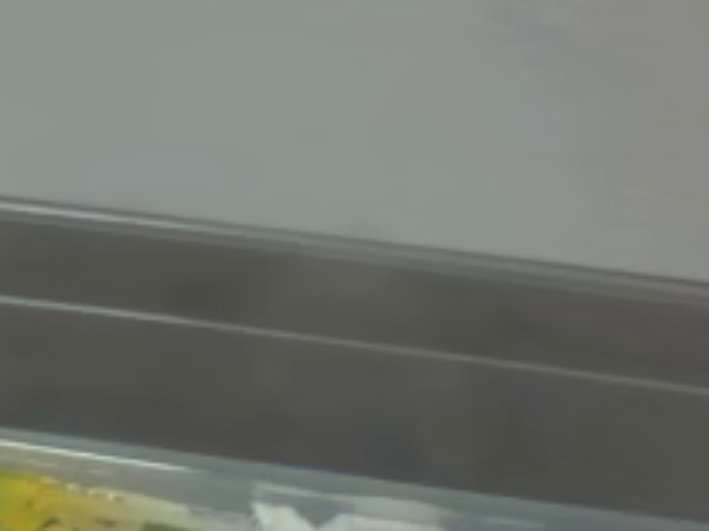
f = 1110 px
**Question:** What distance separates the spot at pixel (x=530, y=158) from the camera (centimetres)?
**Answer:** Somewhere near 62.9 cm.

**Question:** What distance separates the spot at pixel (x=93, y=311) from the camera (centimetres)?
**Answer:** Somewhere near 35.0 cm.

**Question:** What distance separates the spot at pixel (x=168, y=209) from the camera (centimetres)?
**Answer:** Somewhere near 61.5 cm.

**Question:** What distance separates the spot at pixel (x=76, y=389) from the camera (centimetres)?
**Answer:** Somewhere near 36.1 cm.

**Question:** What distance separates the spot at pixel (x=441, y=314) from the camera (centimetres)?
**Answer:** Somewhere near 36.8 cm.

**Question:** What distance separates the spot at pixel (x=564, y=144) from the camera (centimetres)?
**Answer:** Somewhere near 62.8 cm.

